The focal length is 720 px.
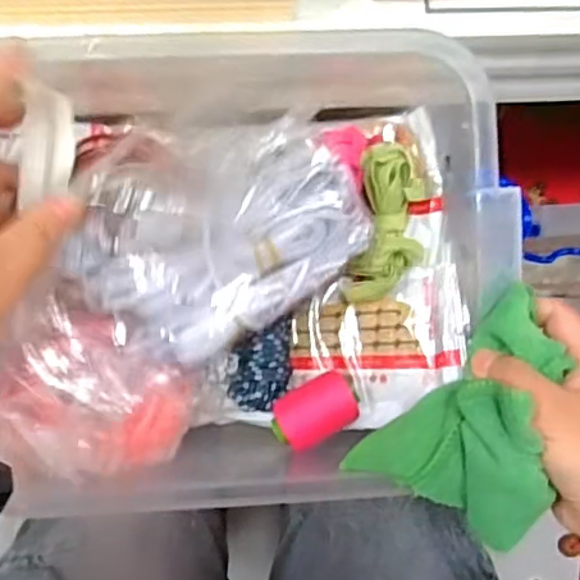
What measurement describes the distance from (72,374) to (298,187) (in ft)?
0.553

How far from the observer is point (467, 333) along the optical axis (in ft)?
1.319

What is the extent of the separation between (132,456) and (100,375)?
50 mm

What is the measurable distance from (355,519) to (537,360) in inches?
7.39

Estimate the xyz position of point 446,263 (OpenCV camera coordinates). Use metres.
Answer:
(0.091, -0.014, 0.426)

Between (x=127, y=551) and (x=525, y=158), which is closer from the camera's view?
(x=127, y=551)

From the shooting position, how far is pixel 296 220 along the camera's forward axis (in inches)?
16.01

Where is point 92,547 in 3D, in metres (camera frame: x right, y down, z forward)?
(-0.136, 0.178, 0.477)

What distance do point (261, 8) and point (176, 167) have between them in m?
0.098

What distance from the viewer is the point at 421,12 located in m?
0.437

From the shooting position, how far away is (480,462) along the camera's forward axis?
0.364m

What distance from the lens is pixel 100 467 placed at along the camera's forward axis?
394 mm

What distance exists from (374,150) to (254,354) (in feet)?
0.471

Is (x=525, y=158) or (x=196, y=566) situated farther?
(x=525, y=158)

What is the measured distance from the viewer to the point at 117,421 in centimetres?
40.7

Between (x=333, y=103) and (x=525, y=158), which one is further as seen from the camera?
(x=525, y=158)

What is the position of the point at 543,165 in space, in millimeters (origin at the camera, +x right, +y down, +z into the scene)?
(245, -117, 717)

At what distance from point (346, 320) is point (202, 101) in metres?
0.157

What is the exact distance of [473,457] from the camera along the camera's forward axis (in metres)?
0.369

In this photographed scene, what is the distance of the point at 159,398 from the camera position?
0.421m

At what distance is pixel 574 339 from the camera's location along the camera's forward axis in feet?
1.258
